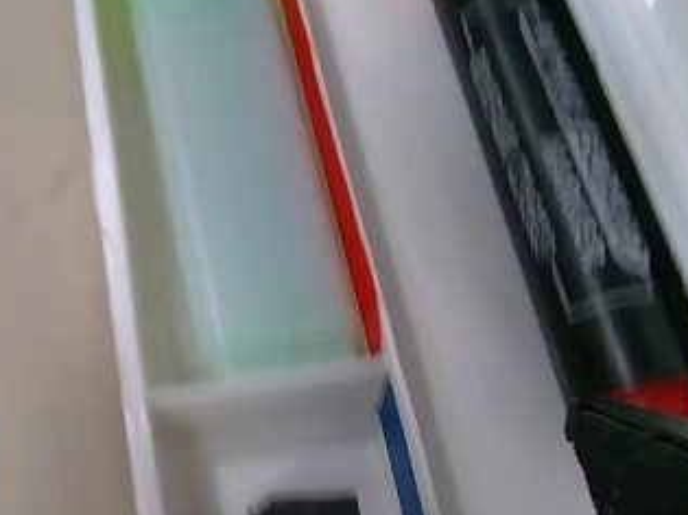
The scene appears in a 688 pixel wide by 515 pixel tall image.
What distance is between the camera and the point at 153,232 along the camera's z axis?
0.510 ft

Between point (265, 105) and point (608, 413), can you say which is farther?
point (265, 105)

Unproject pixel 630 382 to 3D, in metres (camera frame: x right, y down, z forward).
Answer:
(0.044, 0.020, 0.140)

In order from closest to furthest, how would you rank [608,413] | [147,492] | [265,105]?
1. [608,413]
2. [147,492]
3. [265,105]

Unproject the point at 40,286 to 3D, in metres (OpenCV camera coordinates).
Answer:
(-0.055, 0.005, 0.151)

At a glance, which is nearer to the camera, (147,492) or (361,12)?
(147,492)

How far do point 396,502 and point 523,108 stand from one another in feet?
0.243

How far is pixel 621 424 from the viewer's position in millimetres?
94

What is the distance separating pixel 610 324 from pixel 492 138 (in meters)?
0.043

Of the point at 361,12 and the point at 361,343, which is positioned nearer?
the point at 361,343

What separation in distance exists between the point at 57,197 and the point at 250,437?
2.39 inches

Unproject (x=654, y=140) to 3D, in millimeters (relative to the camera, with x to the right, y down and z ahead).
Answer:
(51, -19, 156)

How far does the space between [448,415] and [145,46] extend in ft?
0.294

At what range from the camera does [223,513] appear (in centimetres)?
13.3

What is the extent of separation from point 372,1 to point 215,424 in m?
0.101

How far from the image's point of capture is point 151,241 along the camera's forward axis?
0.506ft

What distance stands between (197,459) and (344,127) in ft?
0.243

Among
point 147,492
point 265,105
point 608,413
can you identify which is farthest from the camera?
point 265,105

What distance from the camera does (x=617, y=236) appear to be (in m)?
0.150

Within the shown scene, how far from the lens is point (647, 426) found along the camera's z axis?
0.090m

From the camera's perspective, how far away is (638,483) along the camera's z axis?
9.0cm

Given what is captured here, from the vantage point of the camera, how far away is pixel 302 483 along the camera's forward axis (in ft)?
0.450

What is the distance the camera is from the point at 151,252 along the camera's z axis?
6.02 inches
